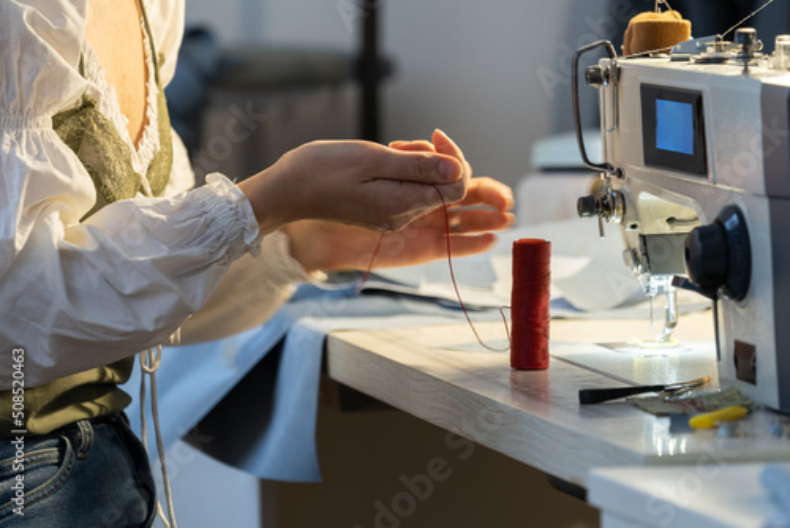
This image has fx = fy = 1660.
Q: Measure the sewing thread for me, longest side. Use metres. Leave out the unit.
A: 0.12
Q: Depth estimate for the sewing thread, please. Use metres. Leave out the unit.
A: 1.51
Q: The sewing machine display screen at pixel (673, 128) width? Use metres. Leave out the unit.
A: 0.05
Q: need width of the sewing machine handwheel
Use metres. Leave out the unit.
A: 0.07
Q: how wide would u say the sewing thread is
Use metres. Leave out the unit.
A: 0.03
